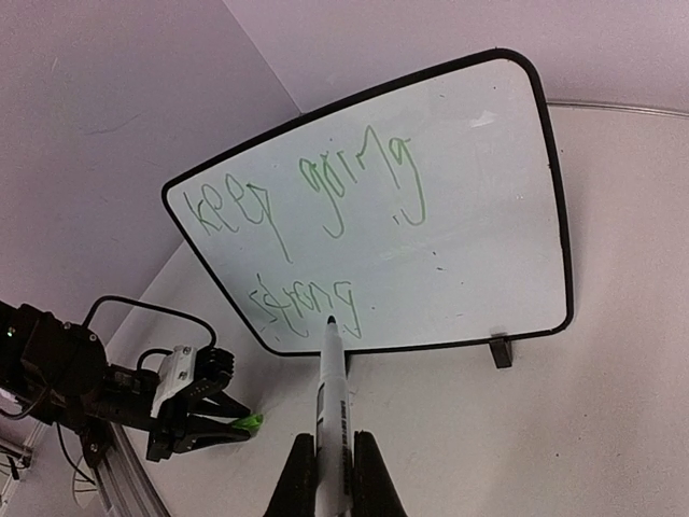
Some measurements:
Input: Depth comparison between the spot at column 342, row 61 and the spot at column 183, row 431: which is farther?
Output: The spot at column 342, row 61 sits farther back.
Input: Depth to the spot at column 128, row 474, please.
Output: Depth: 38.9 cm.
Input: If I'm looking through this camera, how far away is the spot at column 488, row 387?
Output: Somewhere near 27.4 cm.
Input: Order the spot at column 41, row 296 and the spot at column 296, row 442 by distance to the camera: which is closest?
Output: the spot at column 296, row 442
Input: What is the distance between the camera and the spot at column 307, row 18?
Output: I'd estimate 62.0 cm.
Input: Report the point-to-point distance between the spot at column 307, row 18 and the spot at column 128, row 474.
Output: I get 82.5 cm.
